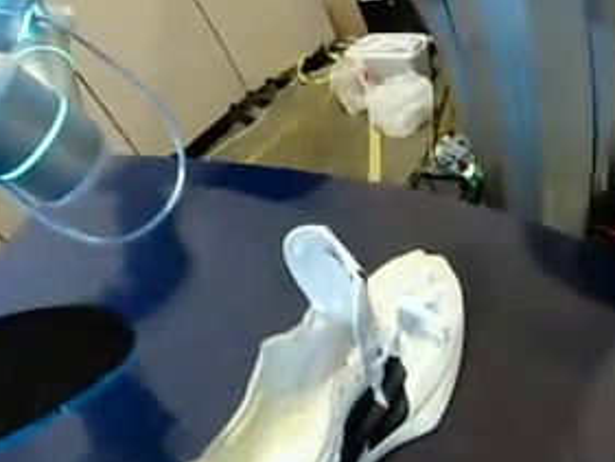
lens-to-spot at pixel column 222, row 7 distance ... 244.9 centimeters
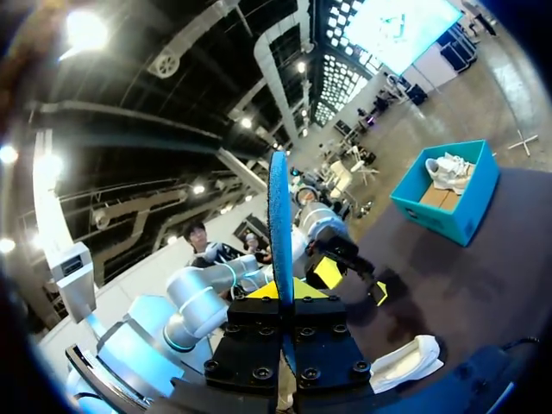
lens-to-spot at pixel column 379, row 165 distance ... 373.9 centimeters
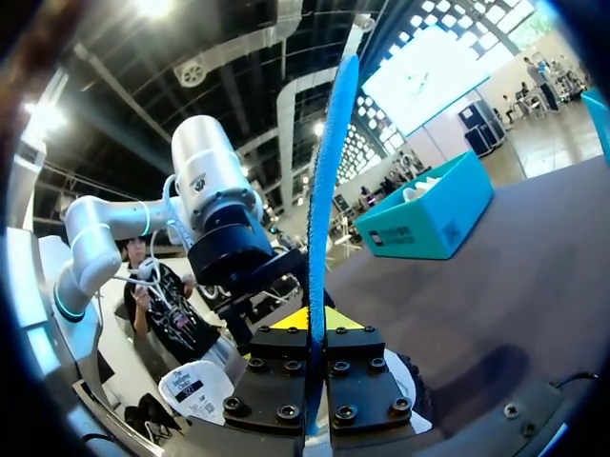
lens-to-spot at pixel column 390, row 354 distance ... 13.8 centimeters
